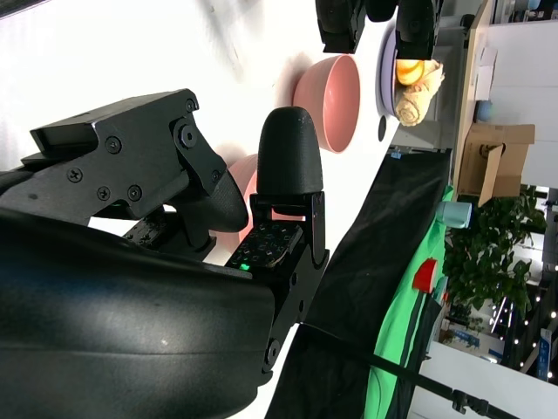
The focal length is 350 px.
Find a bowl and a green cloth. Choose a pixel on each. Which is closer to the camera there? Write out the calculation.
Bowl: pixel (334, 122), depth ≈ 46.4 cm
Green cloth: pixel (394, 331), depth ≈ 75.7 cm
Depths: 46.4 < 75.7
Closer to the camera: bowl
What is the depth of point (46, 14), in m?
0.190
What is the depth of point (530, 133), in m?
1.568
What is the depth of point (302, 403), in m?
0.736
